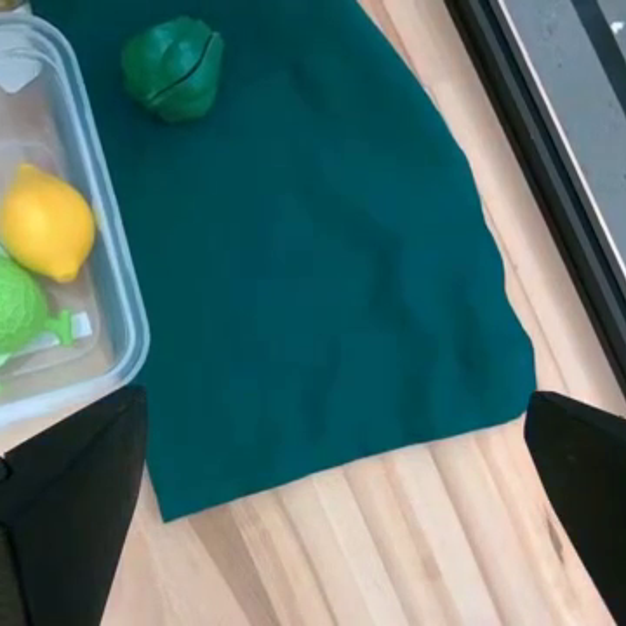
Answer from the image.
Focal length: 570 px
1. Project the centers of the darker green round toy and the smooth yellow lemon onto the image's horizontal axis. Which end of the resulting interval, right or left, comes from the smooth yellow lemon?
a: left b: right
a
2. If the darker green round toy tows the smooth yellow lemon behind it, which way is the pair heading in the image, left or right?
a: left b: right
b
